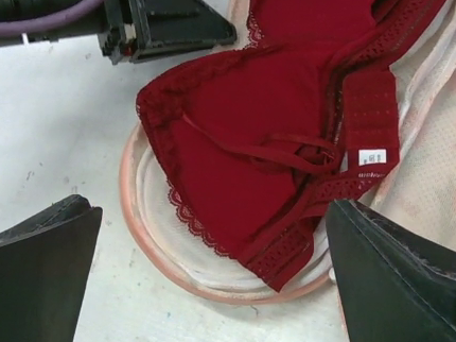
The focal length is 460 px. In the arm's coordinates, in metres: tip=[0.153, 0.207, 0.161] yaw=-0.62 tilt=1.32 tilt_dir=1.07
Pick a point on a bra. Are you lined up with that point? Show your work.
Bra: at (267, 117)
Spot straight below the gripper: (313, 272)
Error right in the picture ≈ -0.020 m
Error up in the picture ≈ 0.100 m
Picture right, in the arm's axes = (cos(yaw), sin(yaw)) = (cos(-0.62), sin(-0.62)) = (0.814, -0.581)
Picture up, in the arm's axes = (-sin(yaw), cos(yaw)) = (0.581, 0.814)
Move = error right × picture right + error up × picture up = -0.020 × (0.814, -0.581) + 0.100 × (0.581, 0.814) = (0.042, 0.093) m
New position = tip + move = (0.153, 0.207) + (0.042, 0.093) = (0.195, 0.300) m
Distance to move = √(0.042² + 0.093²) = 0.102 m
Lined up (within 0.02 m)? 0.102 ≥ 0.02, so no
